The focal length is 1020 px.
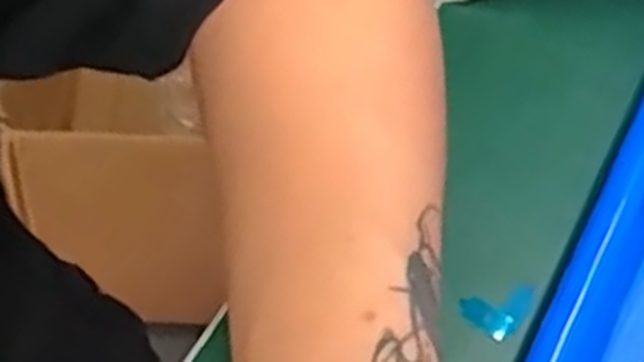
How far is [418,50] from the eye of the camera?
0.932 ft

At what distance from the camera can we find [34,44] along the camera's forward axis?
0.37 metres

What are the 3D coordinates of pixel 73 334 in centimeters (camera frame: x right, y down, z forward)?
(-11.7, 7.3, 48.5)

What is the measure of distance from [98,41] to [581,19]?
182mm

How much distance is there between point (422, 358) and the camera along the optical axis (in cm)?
22.0

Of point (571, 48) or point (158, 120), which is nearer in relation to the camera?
point (571, 48)

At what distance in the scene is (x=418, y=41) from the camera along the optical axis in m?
0.28

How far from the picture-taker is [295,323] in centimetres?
23.1

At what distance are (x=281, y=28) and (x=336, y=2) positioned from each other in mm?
17

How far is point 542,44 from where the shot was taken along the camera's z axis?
0.36 metres

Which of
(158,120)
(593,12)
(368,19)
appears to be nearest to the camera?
(368,19)

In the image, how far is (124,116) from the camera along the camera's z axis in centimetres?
97.2

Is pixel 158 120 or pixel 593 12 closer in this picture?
pixel 593 12

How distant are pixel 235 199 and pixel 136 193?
0.83 m

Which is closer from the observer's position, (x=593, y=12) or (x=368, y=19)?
(x=368, y=19)

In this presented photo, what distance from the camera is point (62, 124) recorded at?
971 millimetres

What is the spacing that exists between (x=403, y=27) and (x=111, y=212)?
0.86 m

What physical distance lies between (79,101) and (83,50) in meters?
0.59

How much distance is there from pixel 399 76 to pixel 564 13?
0.349 feet

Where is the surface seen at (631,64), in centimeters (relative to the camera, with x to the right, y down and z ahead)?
(10.7, -4.0, 34.8)

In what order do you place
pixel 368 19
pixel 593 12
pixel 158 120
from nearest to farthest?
pixel 368 19, pixel 593 12, pixel 158 120

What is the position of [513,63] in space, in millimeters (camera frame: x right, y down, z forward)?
(67, -41, 356)

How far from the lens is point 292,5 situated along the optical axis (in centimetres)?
28.7
